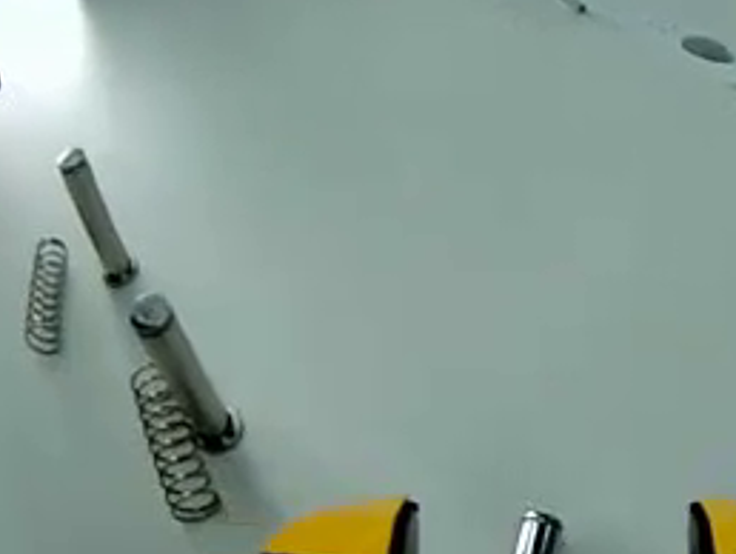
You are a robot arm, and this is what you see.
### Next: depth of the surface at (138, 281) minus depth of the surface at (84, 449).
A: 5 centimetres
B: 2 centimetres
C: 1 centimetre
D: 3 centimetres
A: 5 centimetres

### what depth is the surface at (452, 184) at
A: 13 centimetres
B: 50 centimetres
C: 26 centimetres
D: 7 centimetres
C: 26 centimetres

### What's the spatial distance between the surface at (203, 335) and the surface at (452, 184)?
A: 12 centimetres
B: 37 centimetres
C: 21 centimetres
A: 12 centimetres

